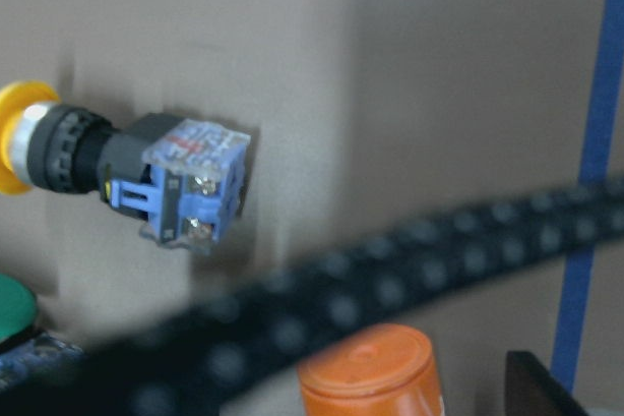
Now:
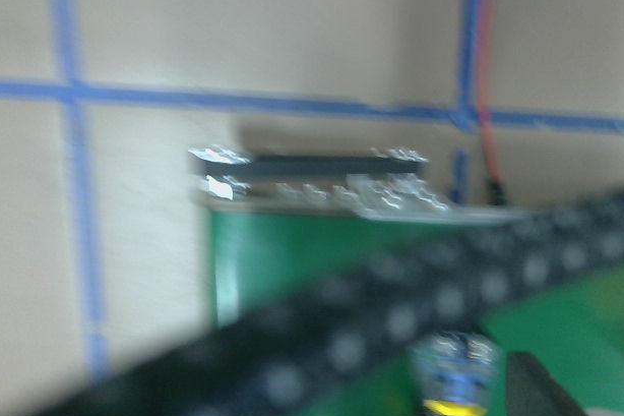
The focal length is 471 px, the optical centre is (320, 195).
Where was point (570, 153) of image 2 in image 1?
out of view
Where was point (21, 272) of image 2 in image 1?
out of view
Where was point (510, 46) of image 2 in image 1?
out of view
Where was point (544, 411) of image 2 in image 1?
on the gripper
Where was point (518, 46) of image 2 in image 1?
out of view
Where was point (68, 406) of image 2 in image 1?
moved
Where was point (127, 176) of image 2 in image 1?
out of view
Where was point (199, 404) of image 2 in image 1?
on the gripper
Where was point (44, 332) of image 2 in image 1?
out of view
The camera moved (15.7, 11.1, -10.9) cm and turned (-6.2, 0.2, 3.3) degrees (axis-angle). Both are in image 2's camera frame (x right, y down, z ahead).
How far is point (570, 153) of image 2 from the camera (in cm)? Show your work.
In image 1: out of view, so can't triangulate
Depth ≈ 30.9 cm
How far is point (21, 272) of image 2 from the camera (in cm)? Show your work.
In image 1: out of view, so can't triangulate
Depth ≈ 33.5 cm
